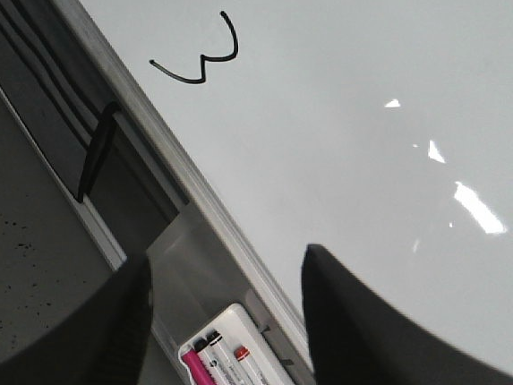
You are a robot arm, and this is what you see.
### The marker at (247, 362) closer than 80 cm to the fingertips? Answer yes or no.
yes

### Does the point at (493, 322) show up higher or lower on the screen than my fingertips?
lower

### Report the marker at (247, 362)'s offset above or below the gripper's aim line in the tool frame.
28.2 cm down

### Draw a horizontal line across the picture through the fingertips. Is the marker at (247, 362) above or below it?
below

